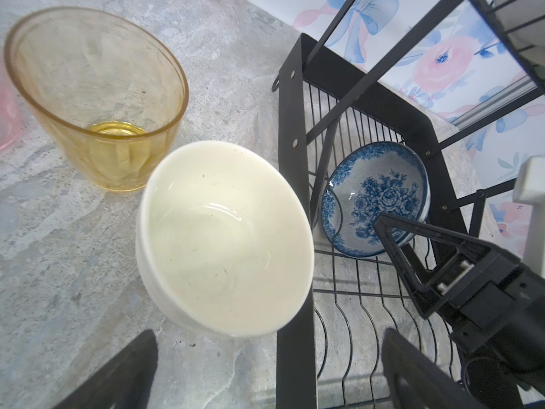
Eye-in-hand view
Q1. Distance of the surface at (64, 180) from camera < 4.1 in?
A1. No

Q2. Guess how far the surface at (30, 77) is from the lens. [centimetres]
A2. 12.0 cm

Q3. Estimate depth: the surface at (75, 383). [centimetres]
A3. 14.1 cm

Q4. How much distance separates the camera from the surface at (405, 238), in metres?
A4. 0.202 m

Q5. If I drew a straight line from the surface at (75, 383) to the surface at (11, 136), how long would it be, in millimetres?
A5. 166 mm

